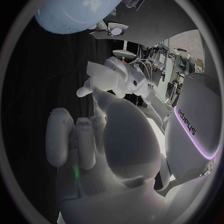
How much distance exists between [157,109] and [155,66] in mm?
1260

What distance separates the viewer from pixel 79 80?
35.24 inches

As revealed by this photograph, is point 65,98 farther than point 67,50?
Yes

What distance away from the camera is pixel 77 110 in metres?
1.011

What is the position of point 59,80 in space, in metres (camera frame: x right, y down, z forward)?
(-0.557, -0.279, 0.512)

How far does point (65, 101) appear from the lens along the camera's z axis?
0.677 m

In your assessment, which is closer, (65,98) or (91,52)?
(65,98)

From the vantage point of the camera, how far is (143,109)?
3117 millimetres

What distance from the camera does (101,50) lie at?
141.7 cm

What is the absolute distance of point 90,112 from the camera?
1608mm

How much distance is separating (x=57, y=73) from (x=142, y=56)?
98.3cm

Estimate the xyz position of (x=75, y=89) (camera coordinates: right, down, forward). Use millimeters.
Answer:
(-534, -278, 848)

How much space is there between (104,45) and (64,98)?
179.4 centimetres

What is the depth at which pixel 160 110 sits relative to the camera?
384 mm

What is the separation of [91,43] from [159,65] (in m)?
1.486

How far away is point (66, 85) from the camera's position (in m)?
0.639

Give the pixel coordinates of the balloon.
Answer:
[74, 16]

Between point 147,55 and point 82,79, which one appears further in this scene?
point 82,79
